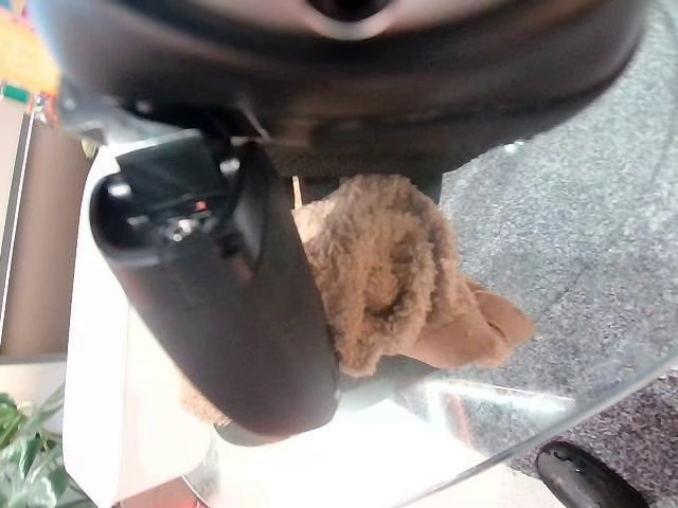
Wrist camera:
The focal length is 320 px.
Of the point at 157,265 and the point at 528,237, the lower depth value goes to the point at 157,265.
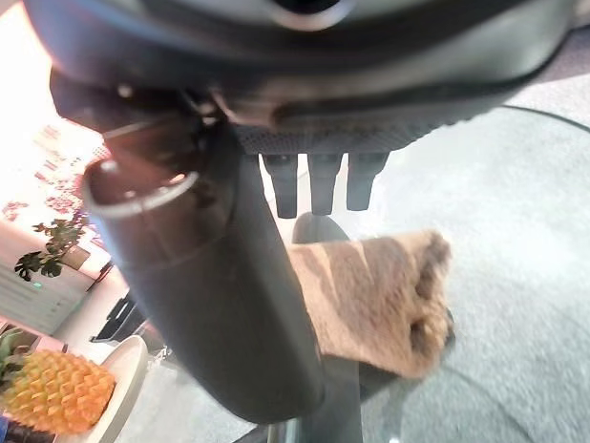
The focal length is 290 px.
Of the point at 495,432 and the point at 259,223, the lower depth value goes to the point at 259,223.
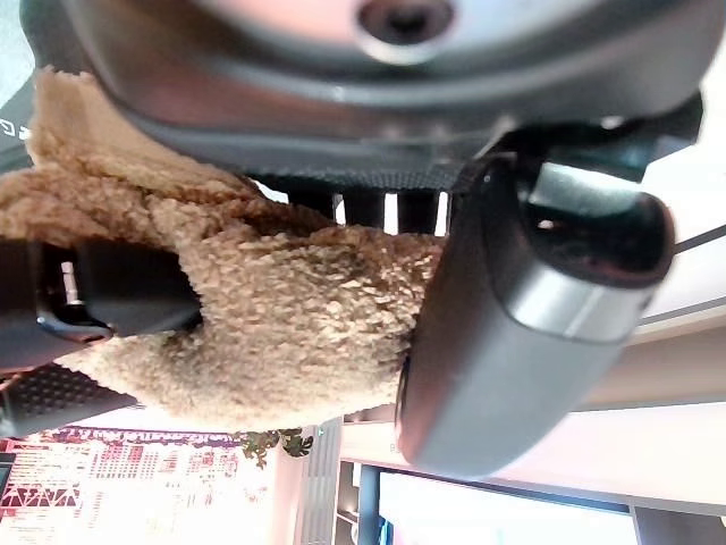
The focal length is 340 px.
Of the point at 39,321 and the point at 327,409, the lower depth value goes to the point at 39,321.
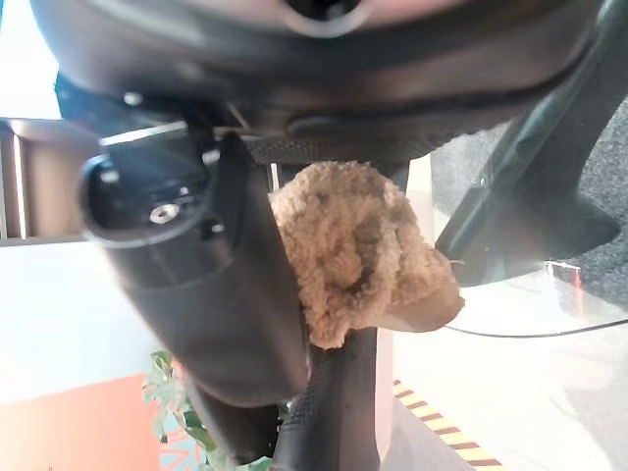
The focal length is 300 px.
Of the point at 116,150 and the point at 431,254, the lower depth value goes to the point at 116,150.
